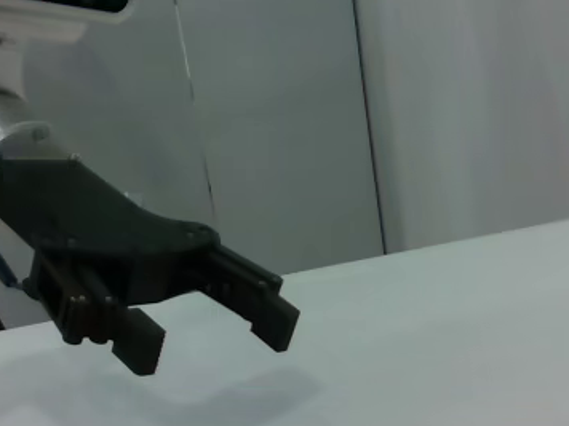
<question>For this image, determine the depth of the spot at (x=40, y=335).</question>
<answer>Its depth is about 27.5 in.</answer>
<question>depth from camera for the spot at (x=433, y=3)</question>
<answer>Roughly 48.0 in.</answer>
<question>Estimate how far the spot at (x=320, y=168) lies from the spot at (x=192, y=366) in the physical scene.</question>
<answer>39.7 in</answer>
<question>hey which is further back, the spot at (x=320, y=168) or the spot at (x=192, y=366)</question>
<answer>The spot at (x=320, y=168) sits farther back.</answer>
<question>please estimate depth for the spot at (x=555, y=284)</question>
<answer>The spot at (x=555, y=284) sits about 27.4 in away.</answer>
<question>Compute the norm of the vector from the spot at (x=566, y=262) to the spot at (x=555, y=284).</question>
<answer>About 1.9 in.</answer>
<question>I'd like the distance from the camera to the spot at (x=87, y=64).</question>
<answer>The camera is 59.4 in from the spot at (x=87, y=64).</answer>
